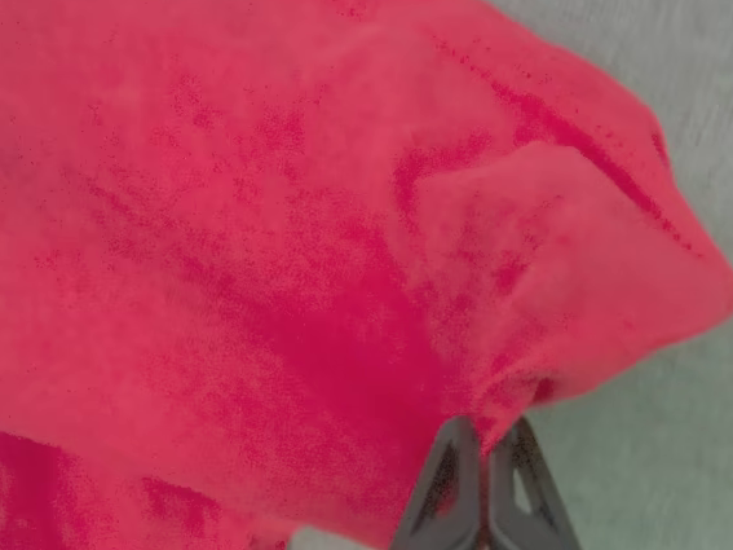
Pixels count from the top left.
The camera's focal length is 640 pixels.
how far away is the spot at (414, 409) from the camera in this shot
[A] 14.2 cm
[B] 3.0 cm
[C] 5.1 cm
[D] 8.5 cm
[A] 14.2 cm
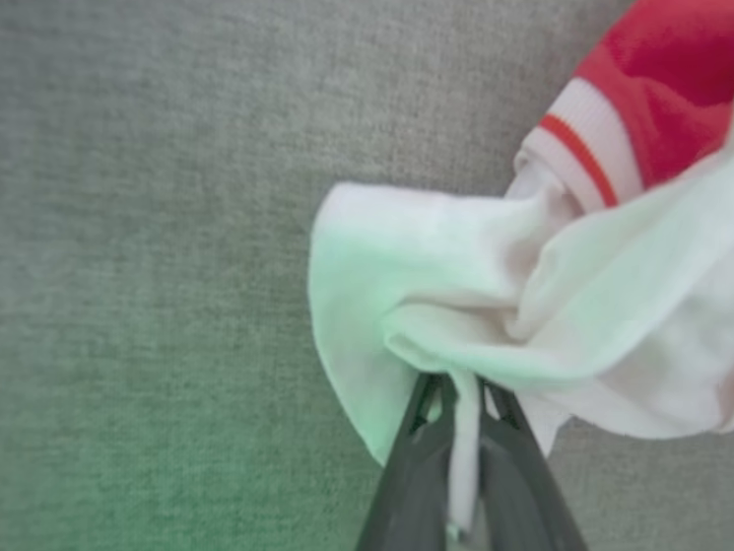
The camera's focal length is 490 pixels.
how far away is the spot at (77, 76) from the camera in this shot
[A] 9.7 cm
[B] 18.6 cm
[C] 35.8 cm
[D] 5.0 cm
[A] 9.7 cm
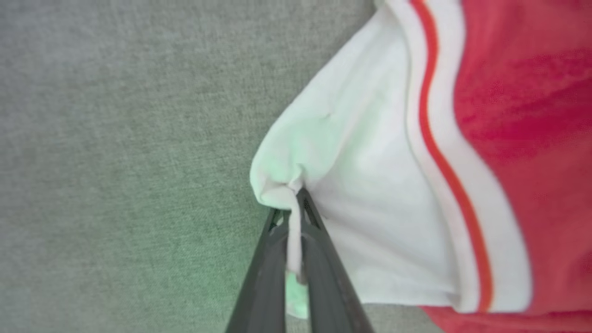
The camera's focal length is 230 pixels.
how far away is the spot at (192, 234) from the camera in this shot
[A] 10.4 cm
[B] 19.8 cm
[A] 10.4 cm
